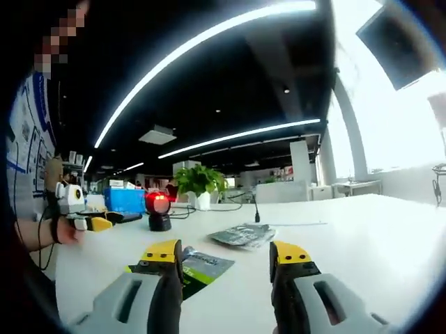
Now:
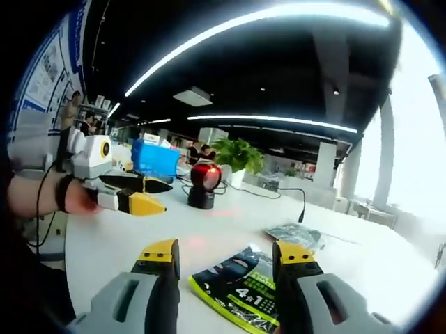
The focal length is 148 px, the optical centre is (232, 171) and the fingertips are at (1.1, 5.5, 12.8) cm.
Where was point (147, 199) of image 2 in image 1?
[103, 220]
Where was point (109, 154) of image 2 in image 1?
[81, 198]
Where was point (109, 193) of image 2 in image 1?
[81, 219]
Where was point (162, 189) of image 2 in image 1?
[119, 219]
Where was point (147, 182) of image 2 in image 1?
[108, 214]
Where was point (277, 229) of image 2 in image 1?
[220, 232]
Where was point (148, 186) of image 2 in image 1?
[109, 217]
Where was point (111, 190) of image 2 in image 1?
[82, 217]
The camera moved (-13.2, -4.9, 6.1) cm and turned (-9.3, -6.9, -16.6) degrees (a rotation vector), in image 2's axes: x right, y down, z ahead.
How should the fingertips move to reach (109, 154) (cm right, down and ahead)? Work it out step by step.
In image 1: (81, 198)
Lens distortion: too large to triangulate
Depth ≈ 17.6 cm
Right of the camera ≈ -20.0 cm
Down from the camera ≈ -2.7 cm
Offset = (right, down, depth) - fingertips = (-20.0, -2.7, 17.6) - (1.1, 5.5, 12.8) = (-21.1, -8.2, 4.8) cm
Would the fingertips close on that exact spot? no
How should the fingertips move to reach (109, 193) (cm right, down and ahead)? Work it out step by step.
In image 1: (81, 219)
Lens distortion: too large to triangulate
Depth ≈ 13.4 cm
Right of the camera ≈ -15.1 cm
Down from the camera ≈ 2.8 cm
Offset = (right, down, depth) - fingertips = (-15.1, 2.8, 13.4) - (1.1, 5.5, 12.8) = (-16.2, -2.7, 0.6) cm
Would the fingertips close on that exact spot? no
